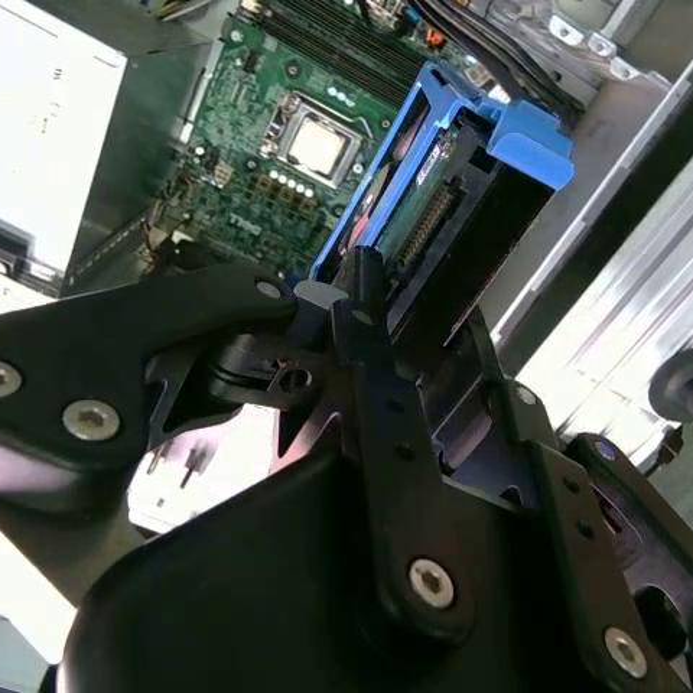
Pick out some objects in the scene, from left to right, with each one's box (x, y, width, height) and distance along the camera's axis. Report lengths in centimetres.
green motherboard: [154, 0, 281, 277], 40.2 cm
silver processor chip: [261, 92, 103, 96], 41.4 cm

